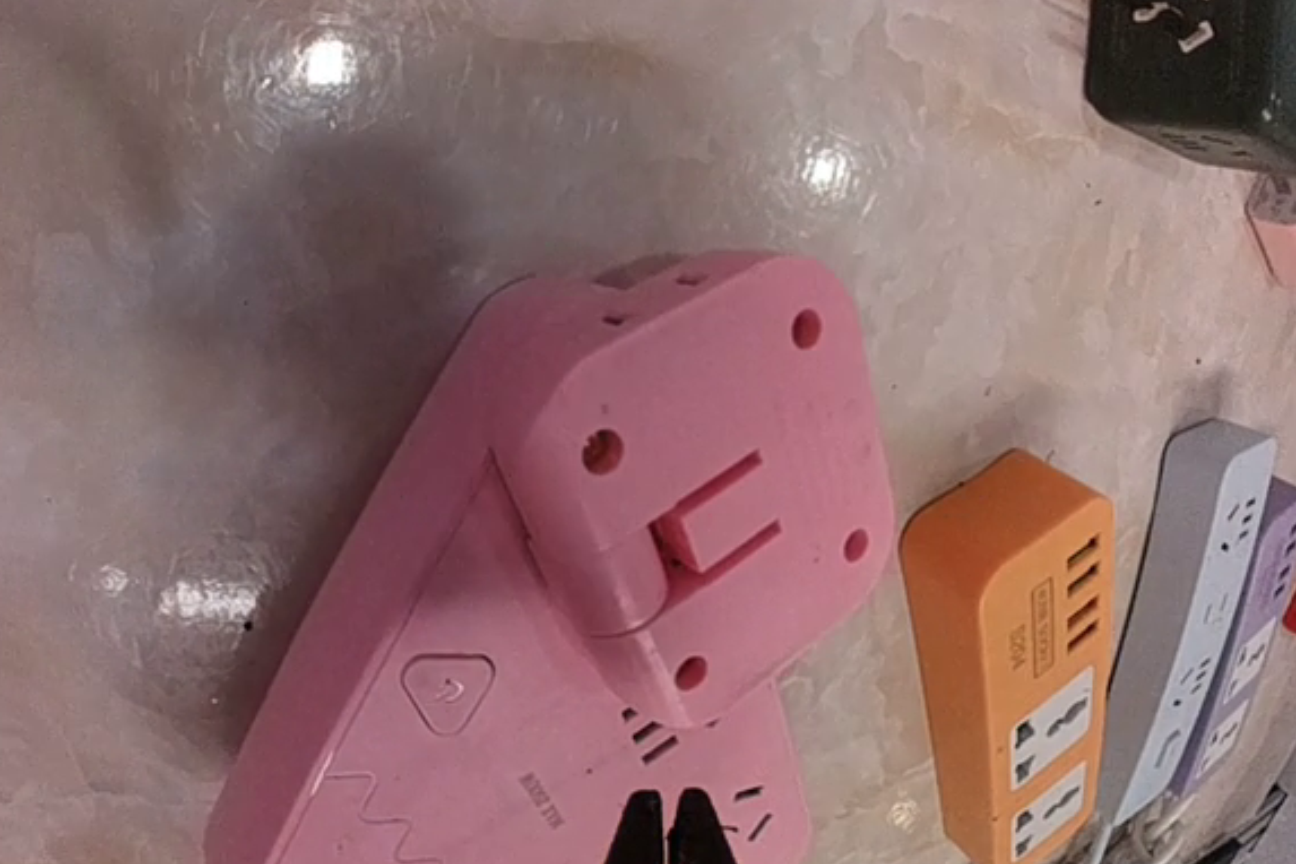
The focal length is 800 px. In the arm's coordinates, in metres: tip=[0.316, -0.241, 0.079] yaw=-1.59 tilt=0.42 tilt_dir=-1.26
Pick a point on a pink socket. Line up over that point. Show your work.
Pink socket: at (417, 788)
Spot straight below the gripper: (580, 679)
Gap right in the picture ~ -0.030 m
Gap up in the picture ~ -0.012 m
Picture right, in the arm's axes = (cos(yaw), sin(yaw)) = (cos(-1.59), sin(-1.59)) = (-0.019, -1.000)
Picture up, in the arm's axes = (-sin(yaw), cos(yaw)) = (1.000, -0.019)
Move = gap right * picture right + gap up * picture up = -0.030 * (-0.019, -1.000) + (-0.012) * (1.000, -0.019) = (-0.011, 0.030) m
Goal = tip + move = (0.316, -0.241) + (-0.011, 0.030) = (0.305, -0.211) m
Distance to move = sqrt((-0.011)**2 + 0.030**2) = 0.032 m
Already lined up (within 0.02 m)? 0.032 >= 0.02, so no
